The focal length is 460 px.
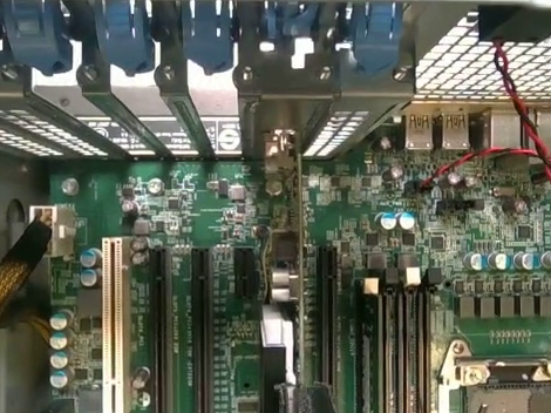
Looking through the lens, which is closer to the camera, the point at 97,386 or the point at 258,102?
the point at 258,102

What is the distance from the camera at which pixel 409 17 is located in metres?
0.118

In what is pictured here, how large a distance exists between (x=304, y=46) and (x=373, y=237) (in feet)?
0.433

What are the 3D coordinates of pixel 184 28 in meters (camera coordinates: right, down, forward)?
(-0.021, -0.042, 0.109)

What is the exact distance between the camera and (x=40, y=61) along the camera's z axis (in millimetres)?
112

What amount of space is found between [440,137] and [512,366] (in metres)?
0.123

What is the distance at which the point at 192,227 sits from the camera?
0.230 m

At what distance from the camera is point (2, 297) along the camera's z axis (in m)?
0.157

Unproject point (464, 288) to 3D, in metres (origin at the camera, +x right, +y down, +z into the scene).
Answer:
(0.097, 0.042, 0.235)

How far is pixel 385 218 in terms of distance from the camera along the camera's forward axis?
227 millimetres

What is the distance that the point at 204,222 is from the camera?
0.755 ft

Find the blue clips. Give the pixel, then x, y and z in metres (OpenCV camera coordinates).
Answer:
(209, 34), at (-0.016, -0.040, 0.109)

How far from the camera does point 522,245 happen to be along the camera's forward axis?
0.238 m

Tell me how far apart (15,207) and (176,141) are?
0.272ft

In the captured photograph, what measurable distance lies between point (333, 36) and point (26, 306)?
17.7 cm

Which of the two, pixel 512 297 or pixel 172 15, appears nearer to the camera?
pixel 172 15

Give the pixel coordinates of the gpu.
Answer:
(281, 292)

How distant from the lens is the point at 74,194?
22.6 cm

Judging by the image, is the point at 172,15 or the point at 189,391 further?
the point at 189,391
